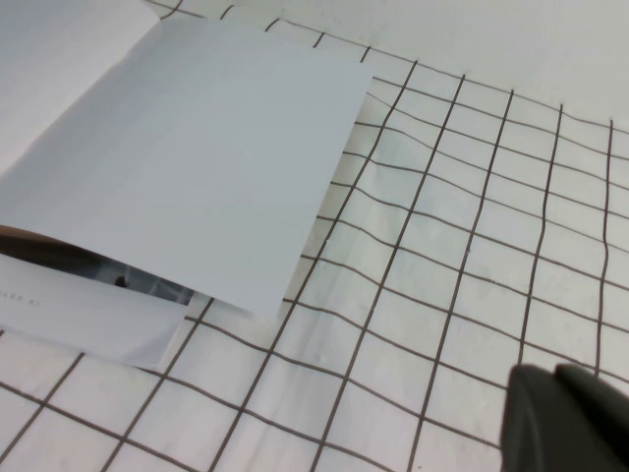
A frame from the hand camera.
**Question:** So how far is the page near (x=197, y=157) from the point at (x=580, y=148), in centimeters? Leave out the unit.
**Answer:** 33

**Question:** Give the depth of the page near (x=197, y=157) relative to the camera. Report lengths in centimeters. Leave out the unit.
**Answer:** 42

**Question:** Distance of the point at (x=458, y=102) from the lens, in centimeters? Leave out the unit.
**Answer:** 54

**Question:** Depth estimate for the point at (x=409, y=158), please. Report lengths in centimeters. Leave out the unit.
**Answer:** 48

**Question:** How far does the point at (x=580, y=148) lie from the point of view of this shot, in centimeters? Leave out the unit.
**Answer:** 52

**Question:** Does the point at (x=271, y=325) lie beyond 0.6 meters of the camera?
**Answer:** No.

